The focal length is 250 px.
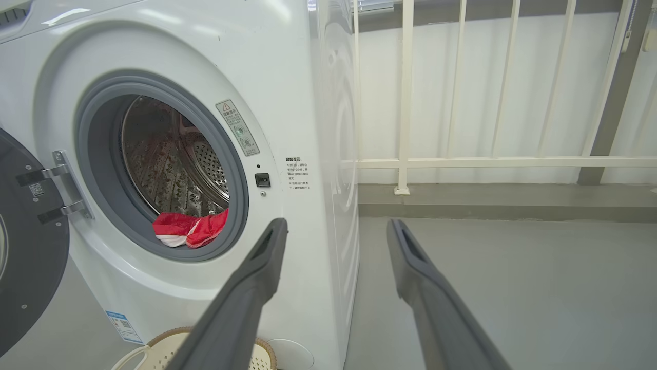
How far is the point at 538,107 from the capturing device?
987 millimetres

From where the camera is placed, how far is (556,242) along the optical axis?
845mm

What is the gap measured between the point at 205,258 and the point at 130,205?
200mm

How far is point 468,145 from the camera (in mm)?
1090

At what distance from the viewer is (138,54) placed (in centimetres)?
33.4

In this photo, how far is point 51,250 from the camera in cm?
41.9

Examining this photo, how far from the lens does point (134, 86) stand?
0.35m

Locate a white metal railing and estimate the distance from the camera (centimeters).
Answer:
[462,162], 106.9 centimeters

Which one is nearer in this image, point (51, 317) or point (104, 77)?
point (104, 77)

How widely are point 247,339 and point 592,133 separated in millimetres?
1416

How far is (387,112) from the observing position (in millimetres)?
1075

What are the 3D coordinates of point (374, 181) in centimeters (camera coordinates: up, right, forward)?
(0.0, 24.3, 125.9)

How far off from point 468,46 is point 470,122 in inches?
11.69

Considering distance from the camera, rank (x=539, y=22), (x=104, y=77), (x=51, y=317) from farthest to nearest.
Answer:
(x=539, y=22) → (x=51, y=317) → (x=104, y=77)

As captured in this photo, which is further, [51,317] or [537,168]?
[537,168]

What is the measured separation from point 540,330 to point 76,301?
135.8cm

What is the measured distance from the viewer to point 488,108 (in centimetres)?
102.1

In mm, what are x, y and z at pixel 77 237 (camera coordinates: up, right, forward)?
(-112, -499, 483)
